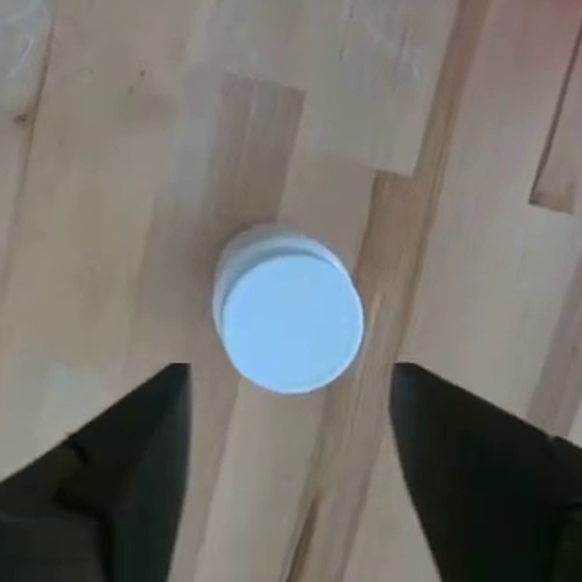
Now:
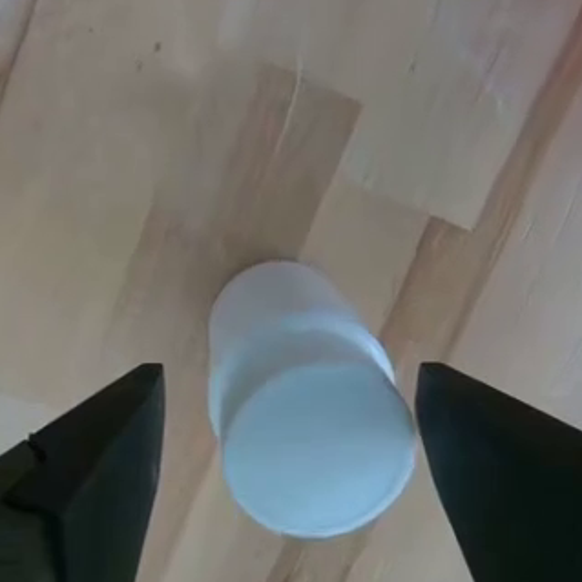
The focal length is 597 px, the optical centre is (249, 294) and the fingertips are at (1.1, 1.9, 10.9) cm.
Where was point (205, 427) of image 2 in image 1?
[226, 369]
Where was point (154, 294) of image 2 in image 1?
[166, 269]
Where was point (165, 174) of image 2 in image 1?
[161, 171]
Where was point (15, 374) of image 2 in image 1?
[67, 350]
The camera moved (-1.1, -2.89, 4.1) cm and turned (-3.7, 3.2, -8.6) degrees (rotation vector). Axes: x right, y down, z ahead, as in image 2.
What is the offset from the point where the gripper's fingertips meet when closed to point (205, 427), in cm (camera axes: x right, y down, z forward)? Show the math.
In image 1: (226, 369)
Lens distortion: small
With the camera's turn undone = (226, 369) rotated by (3.7, -3.2, 8.6) degrees = (185, 324)
Disparity in y = 324 - 427 = -103 px
Pixels from centre = 324 - 294 = 30 px
Depth = (focal length * move down - pixels from centre * move ahead) / disparity = (597 * (-2.89) - 30 * 4.1) / (-103) = (-1725.33 - 123) / (-103) = -1848.33 / (-103) = 17.9 cm
Right of the camera = (x - centre x) * depth / focal length = (205 - 249) * 17.9 / 597 = -1.3 cm
Down from the camera = (y - centre y) * depth / focal length = (427 - 294) * 17.9 / 597 = 4.0 cm
Offset = (right, down, depth) - fingertips = (-1.3, 4.0, 17.9) - (1.1, 1.9, 10.9) = (-2.4, 2.1, 7.0) cm
Between the fingers? no
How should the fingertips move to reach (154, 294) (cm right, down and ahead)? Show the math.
In image 1: (166, 269)
Lens distortion: small
With the camera's turn undone = (166, 269) rotated by (3.7, -3.2, 8.6) degrees = (139, 215)
Disparity in y = 215 - 294 = -79 px
Pixels from centre = 215 - 294 = -79 px
Depth = (focal length * move down - pixels from centre * move ahead) / disparity = (597 * (-2.89) - (-79) * 4.1) / (-79) = (-1725.33 - (-323.9)) / (-79) = -1401.43 / (-79) = 17.7 cm
Right of the camera = (x - centre x) * depth / focal length = (154 - 249) * 17.7 / 597 = -2.8 cm
Down from the camera = (y - centre y) * depth / focal length = (294 - 294) * 17.7 / 597 = 0.0 cm
Offset = (right, down, depth) - fingertips = (-2.8, 0.0, 17.7) - (1.1, 1.9, 10.9) = (-3.9, -1.9, 6.8) cm
Between the fingers? no
